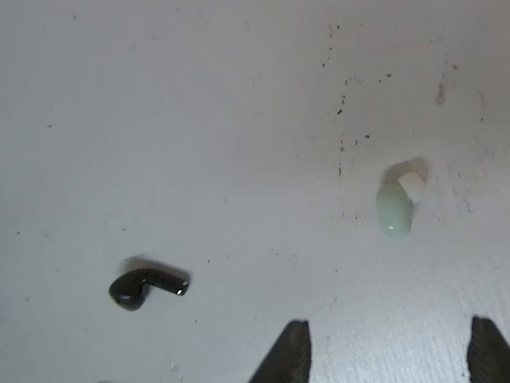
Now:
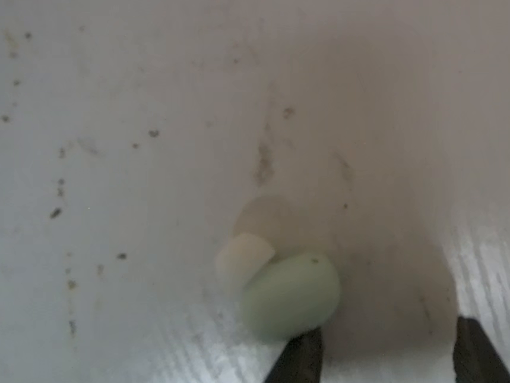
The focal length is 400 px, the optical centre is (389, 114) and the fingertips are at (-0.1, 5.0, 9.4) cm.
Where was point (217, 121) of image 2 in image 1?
[419, 70]
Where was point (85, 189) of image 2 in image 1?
[354, 101]
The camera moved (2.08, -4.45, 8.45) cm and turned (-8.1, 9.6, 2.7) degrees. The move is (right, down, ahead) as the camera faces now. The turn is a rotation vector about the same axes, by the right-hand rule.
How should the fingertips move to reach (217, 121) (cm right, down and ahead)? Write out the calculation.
In image 1: (419, 70)
Lens distortion: small
Without the rotation = (419, 70) rotated by (8.1, -9.6, -2.7) degrees = (348, 11)
Disparity in x = 348 - 217 = 131 px
Pixels from centre = 348 - 389 = -41 px
Depth = (focal length * move right - pixels from centre * move ahead) / disparity = (400 * 2.08 - (-41) * 8.45) / 131 = (832 - (-346.45)) / 131 = 1178.45 / 131 = 9.0 cm
Right of the camera = (x - centre x) * depth / focal length = (217 - 389) * 9.0 / 400 = -3.9 cm
Down from the camera = (y - centre y) * depth / focal length = (121 - 114) * 9.0 / 400 = 0.2 cm
From the fingertips = (right, down, depth) - fingertips = (-3.9, 0.2, 9.0) - (-0.1, 5.0, 9.4) = (-3.8, -4.8, -0.4) cm
Would closing now pinch that exact spot? no
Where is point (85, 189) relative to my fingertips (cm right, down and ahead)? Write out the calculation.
In image 1: (354, 101)
Lens distortion: small
Without the rotation = (354, 101) rotated by (8.1, -9.6, -2.7) degrees = (282, 46)
Disparity in x = 282 - 85 = 197 px
Pixels from centre = 282 - 389 = -107 px
Depth = (focal length * move right - pixels from centre * move ahead) / disparity = (400 * 2.08 - (-107) * 8.45) / 197 = (832 - (-904.15)) / 197 = 1736.15 / 197 = 8.8 cm
Right of the camera = (x - centre x) * depth / focal length = (85 - 389) * 8.8 / 400 = -6.7 cm
Down from the camera = (y - centre y) * depth / focal length = (189 - 114) * 8.8 / 400 = 1.6 cm
From the fingertips = (right, down, depth) - fingertips = (-6.7, 1.6, 8.8) - (-0.1, 5.0, 9.4) = (-6.6, -3.4, -0.6) cm
Would closing now pinch that exact spot? no
